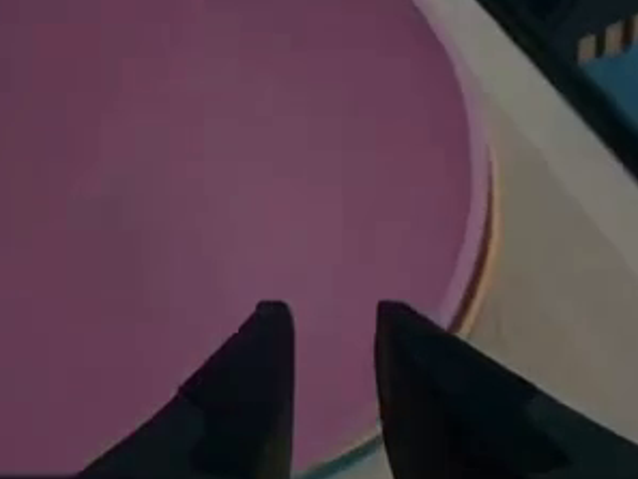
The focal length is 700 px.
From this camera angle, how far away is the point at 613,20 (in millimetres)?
1314

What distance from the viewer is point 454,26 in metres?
0.38

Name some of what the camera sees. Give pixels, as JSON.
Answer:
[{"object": "pink bowl", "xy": [149, 164]}]

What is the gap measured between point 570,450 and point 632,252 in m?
0.28

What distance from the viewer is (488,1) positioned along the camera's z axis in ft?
1.26

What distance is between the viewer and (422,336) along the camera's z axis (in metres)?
0.09

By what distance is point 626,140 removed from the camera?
0.34 metres

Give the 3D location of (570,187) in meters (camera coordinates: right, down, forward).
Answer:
(0.117, -0.024, 0.331)

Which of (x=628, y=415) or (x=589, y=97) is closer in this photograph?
(x=628, y=415)

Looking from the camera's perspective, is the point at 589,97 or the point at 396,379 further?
the point at 589,97

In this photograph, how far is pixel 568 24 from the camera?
4.232ft

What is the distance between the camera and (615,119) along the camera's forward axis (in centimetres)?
34.8

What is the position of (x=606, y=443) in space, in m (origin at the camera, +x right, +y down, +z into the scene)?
(0.026, 0.019, 0.066)

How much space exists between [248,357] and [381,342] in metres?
0.03

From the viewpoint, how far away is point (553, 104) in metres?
0.35

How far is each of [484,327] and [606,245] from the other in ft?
0.23

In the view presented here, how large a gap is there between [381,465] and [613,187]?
0.555 ft

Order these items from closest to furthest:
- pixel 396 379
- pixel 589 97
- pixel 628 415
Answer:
pixel 396 379, pixel 628 415, pixel 589 97
